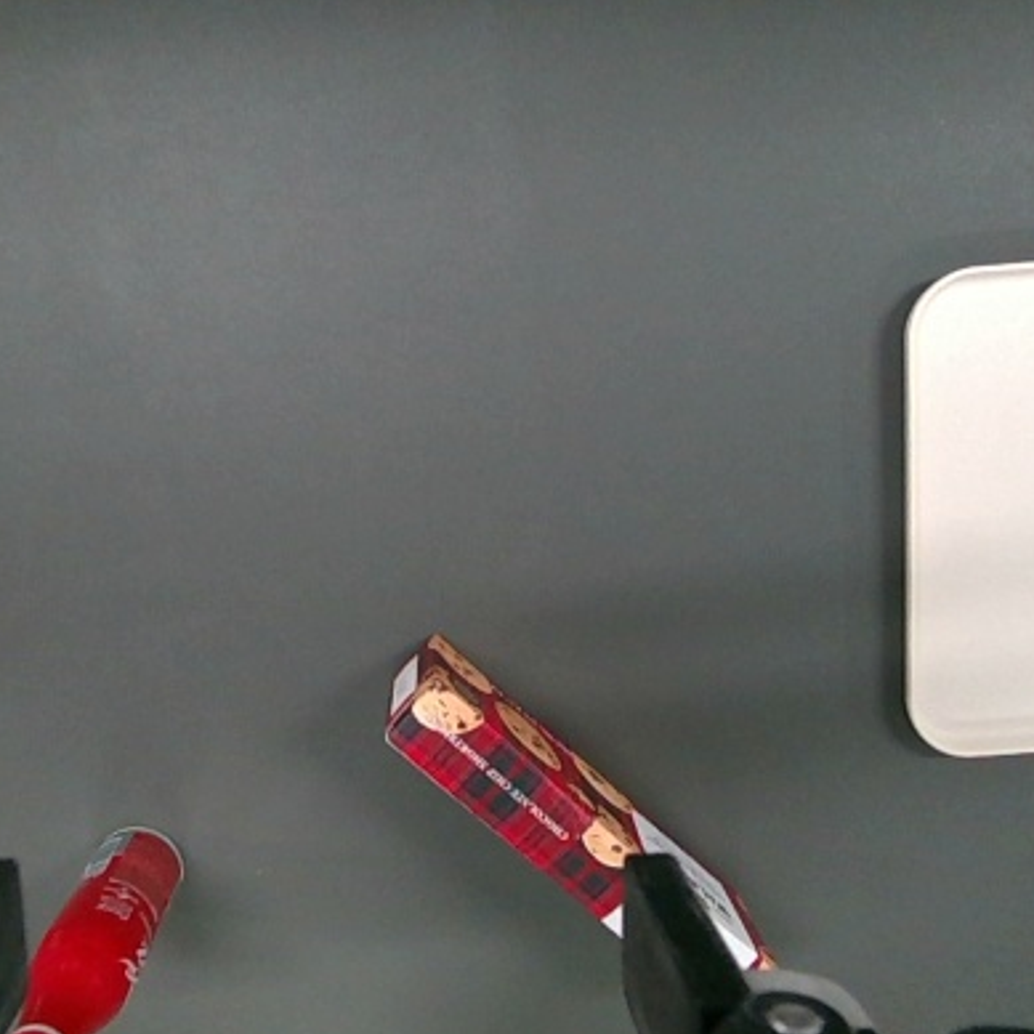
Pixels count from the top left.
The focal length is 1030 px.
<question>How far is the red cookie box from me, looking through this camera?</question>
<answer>49.9 centimeters</answer>
